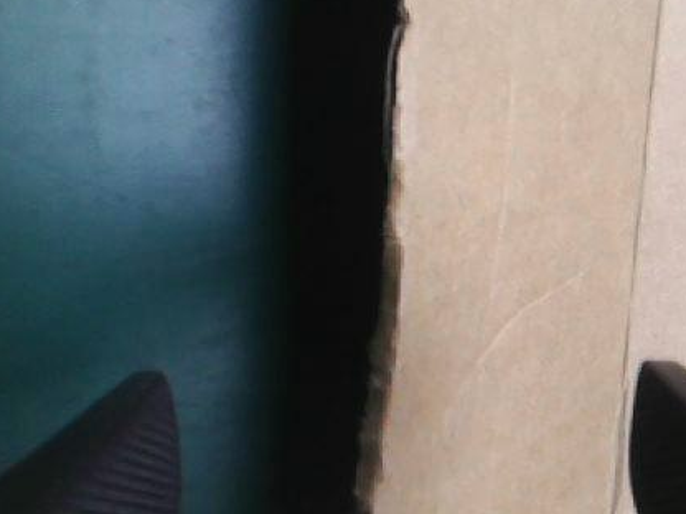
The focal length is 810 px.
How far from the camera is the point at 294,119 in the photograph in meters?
0.16

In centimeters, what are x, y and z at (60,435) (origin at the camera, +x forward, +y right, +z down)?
(9.9, -3.3, 2.1)

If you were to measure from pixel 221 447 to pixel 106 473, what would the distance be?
67mm

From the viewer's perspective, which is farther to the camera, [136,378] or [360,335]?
[360,335]

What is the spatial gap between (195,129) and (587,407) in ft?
0.39

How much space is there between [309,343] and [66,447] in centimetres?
7.5

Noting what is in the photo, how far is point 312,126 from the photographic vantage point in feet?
0.52

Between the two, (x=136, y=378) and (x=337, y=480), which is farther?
(x=337, y=480)

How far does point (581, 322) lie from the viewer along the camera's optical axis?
7.71 inches

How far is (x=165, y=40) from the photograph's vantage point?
14.6cm

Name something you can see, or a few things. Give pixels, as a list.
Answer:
- box [540, 188]

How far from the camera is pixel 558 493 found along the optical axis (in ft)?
0.66

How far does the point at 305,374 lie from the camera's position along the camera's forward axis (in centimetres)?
16.8

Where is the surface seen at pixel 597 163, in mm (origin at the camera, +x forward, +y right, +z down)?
(191, 61, -22)

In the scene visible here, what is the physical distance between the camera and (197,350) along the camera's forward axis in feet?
0.52

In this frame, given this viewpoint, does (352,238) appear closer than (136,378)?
No

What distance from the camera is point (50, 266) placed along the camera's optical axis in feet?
0.47
